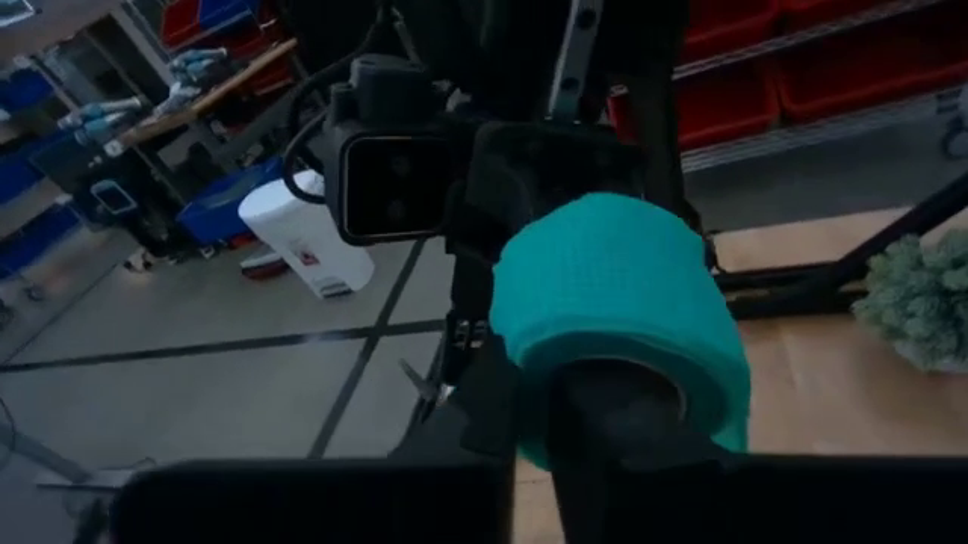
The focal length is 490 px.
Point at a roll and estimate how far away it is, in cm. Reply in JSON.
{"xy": [607, 292], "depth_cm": 9.3}
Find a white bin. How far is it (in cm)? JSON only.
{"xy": [291, 224], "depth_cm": 222.4}
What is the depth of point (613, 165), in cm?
16.7
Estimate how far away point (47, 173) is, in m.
3.31
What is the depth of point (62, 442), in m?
2.51
